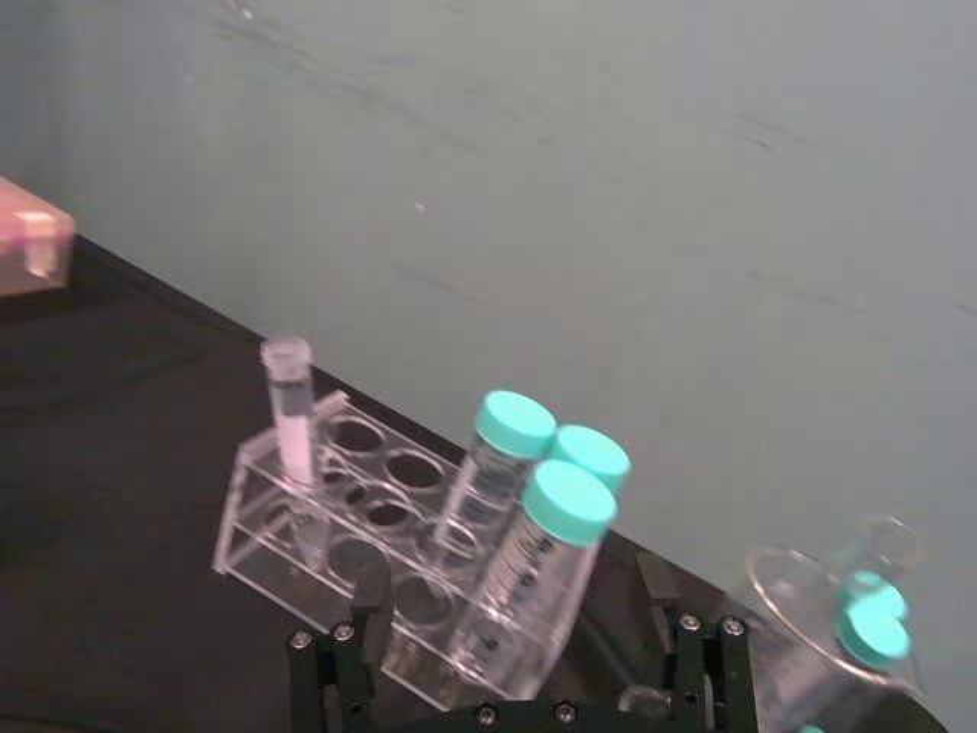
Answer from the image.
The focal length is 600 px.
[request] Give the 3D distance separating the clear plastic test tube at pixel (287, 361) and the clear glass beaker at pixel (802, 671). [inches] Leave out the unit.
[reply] 9.4
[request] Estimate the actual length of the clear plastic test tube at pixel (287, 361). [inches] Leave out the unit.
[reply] 2.5
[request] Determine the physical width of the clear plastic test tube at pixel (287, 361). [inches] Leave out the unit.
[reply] 0.6
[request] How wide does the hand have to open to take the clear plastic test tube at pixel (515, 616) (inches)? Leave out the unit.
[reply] 1.5
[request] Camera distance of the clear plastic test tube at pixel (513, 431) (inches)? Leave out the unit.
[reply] 9.9
